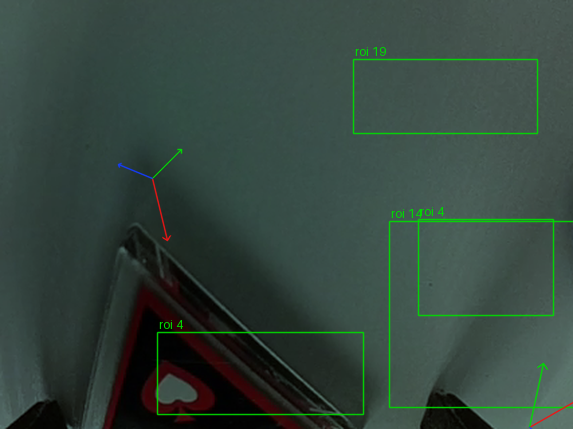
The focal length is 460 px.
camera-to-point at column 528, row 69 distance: 7.2 centimeters
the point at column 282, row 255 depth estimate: 8.1 centimeters
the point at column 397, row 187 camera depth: 7.8 centimeters
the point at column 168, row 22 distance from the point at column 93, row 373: 6.8 centimeters
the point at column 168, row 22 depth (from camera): 6.5 centimeters
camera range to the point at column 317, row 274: 8.3 centimeters
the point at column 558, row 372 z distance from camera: 9.9 centimeters
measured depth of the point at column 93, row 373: 8.3 centimeters
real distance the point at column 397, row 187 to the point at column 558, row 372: 7.0 centimeters
